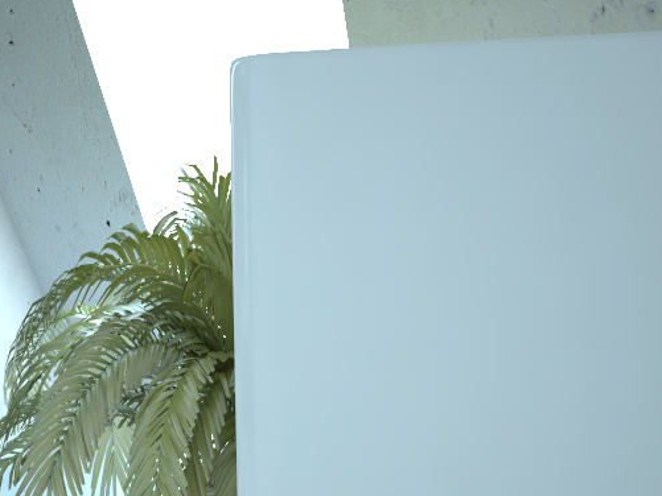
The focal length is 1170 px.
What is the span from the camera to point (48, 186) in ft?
10.8

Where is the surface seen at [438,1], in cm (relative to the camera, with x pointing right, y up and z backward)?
(24, 55, -273)

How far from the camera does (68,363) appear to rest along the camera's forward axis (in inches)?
77.9

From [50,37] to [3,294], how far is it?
0.81 meters

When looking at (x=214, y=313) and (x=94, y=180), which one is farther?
(x=94, y=180)

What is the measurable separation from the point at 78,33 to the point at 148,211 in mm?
608

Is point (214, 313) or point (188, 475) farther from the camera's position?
point (214, 313)

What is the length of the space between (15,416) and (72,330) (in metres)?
0.19

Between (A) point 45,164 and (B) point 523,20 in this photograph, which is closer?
(B) point 523,20

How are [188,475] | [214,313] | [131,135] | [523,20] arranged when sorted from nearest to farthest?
[188,475] → [214,313] → [523,20] → [131,135]

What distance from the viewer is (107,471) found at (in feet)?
8.93

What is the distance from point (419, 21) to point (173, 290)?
0.99 m

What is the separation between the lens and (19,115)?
10.3 feet

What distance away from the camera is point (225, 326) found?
2191mm

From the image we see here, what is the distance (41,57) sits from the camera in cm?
301

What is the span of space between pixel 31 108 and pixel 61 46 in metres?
0.23

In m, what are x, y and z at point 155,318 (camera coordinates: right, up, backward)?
(-0.32, -0.13, -2.13)

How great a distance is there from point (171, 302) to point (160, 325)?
0.20 ft

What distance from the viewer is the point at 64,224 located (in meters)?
3.39

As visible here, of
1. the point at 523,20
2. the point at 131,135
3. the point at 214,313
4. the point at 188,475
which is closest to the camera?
the point at 188,475

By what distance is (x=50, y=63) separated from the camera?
3.02m

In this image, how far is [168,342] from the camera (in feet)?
7.02

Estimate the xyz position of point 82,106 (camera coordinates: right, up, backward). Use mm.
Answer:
(-656, 374, -3091)
